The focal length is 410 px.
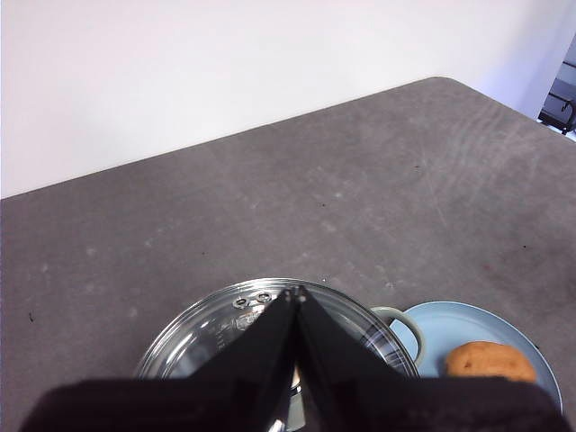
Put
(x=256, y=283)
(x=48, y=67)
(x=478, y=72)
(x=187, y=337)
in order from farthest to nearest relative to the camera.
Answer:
1. (x=478, y=72)
2. (x=48, y=67)
3. (x=256, y=283)
4. (x=187, y=337)

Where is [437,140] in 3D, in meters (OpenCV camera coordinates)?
(0.303, -0.160, 0.867)

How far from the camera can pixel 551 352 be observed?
0.518 metres

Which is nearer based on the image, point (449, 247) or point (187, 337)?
point (187, 337)

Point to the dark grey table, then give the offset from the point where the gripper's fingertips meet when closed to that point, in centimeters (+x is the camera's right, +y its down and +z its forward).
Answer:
(315, 199), offset (3.6, -6.0, 60.0)

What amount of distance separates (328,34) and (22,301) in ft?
2.361

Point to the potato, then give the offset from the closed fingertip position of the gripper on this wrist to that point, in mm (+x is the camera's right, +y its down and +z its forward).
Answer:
[490, 361], offset (214, 130, 328)

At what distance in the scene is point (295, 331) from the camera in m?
0.113

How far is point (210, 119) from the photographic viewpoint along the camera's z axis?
81.8cm

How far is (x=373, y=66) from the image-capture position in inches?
37.98

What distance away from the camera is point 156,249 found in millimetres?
629

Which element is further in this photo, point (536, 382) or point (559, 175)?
point (559, 175)

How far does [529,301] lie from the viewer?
574mm

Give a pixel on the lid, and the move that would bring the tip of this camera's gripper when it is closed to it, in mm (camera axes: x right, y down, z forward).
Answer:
(226, 325), offset (-69, 79, 285)

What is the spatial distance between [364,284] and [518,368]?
21.3cm

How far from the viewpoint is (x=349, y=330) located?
39.4cm

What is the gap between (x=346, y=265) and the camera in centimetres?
61.7

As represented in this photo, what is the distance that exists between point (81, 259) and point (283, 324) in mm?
602

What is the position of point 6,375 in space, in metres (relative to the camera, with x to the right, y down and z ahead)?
(-0.341, 0.189, 0.483)

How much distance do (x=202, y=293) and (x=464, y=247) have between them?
40.8cm

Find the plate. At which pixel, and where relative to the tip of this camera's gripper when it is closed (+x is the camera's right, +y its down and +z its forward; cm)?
(450, 327), offset (20.2, 11.5, 41.2)
